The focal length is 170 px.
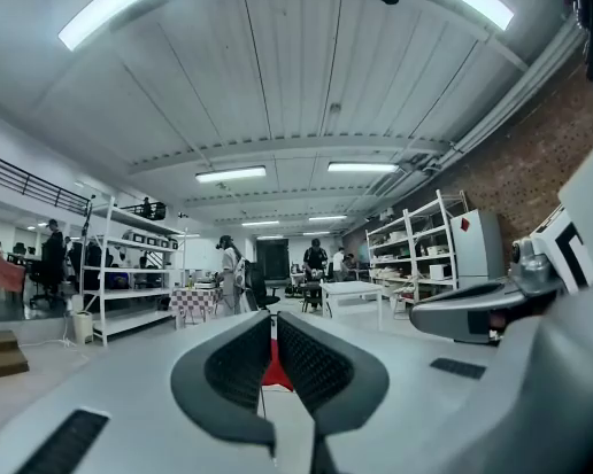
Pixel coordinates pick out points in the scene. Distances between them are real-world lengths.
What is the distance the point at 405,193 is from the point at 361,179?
4.911 feet

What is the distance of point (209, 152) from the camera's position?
230.1 centimetres

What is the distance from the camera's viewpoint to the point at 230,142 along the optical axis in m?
2.301

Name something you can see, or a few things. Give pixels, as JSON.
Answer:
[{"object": "red tablecloth", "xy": [272, 371]}]

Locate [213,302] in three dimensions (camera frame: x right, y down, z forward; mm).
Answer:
(-1065, 877, 2051)

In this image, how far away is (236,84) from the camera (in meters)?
1.382

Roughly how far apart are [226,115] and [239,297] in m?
2.487

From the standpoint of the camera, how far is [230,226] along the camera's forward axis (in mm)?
5449

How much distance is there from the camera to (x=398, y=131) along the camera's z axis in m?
2.330

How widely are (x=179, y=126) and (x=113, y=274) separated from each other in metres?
3.699

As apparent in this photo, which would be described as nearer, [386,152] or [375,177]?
[386,152]

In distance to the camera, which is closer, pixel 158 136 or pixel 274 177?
pixel 158 136

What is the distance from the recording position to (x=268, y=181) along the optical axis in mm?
3706

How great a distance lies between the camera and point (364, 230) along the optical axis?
5.720m

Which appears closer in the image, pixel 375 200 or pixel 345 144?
pixel 345 144

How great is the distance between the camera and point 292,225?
573.9cm

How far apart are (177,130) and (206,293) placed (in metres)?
2.268

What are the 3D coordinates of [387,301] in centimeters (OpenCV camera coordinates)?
(239.2, 167.5, 426.0)
